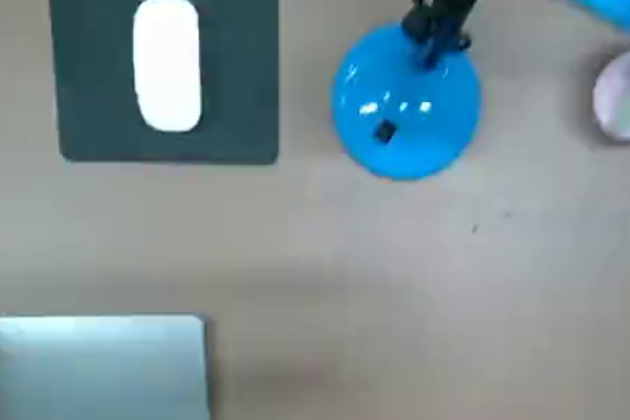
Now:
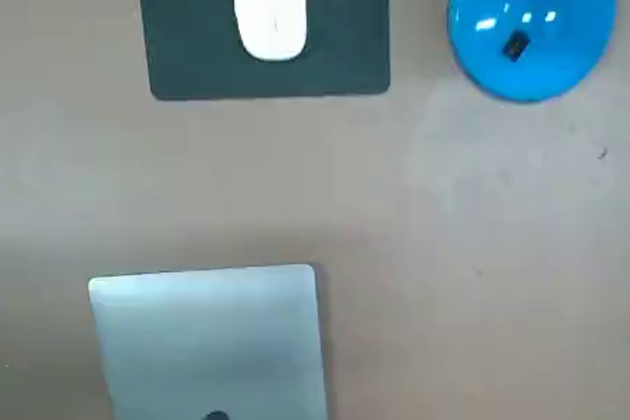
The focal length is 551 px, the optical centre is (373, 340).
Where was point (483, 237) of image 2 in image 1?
[363, 299]
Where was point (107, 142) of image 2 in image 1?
[17, 194]
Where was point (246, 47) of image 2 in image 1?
[144, 118]
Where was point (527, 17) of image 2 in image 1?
[403, 106]
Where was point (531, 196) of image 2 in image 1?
[409, 264]
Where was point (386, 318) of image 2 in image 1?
[272, 370]
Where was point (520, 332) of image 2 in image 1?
[398, 389]
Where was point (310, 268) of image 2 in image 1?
[196, 319]
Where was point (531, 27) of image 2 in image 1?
[405, 115]
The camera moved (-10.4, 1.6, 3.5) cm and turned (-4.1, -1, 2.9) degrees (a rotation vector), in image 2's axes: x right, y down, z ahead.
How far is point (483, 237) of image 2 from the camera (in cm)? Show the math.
Match in image 1: (363, 299)
Lens distortion: small
Without the rotation = (363, 299) rotated by (4.1, 1, -2.9) degrees = (369, 259)
Disparity in x = 369 − 483 = -114 px
Pixels from centre = 369 − 373 = -4 px
Depth = (focal length × move right − pixels from centre × move ahead) / disparity = (551 × (-10.4) − (-4) × 3.5) / (-114) = (-5730.4 − (-14)) / (-114) = -5716.4 / (-114) = 50.1 cm
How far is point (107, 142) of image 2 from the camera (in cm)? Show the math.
Match in image 1: (17, 194)
Lens distortion: small
Without the rotation = (17, 194) rotated by (4.1, 1, -2.9) degrees = (15, 171)
Disparity in x = 15 − 107 = -92 px
Pixels from centre = 15 − 373 = -358 px
Depth = (focal length × move right − pixels from centre × move ahead) / disparity = (551 × (-10.4) − (-358) × 3.5) / (-92) = (-5730.4 − (-1253)) / (-92) = -4477.4 / (-92) = 48.7 cm
